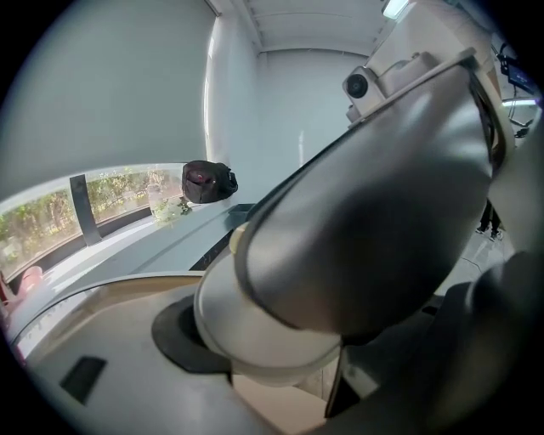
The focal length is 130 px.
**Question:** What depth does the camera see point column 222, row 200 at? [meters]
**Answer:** 0.961

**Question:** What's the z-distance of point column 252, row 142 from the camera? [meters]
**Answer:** 1.544

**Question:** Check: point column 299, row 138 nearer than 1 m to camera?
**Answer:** No

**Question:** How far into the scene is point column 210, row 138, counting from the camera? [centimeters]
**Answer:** 95.4

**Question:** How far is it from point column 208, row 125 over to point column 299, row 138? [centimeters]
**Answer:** 137.0

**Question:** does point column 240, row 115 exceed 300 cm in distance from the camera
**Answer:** No

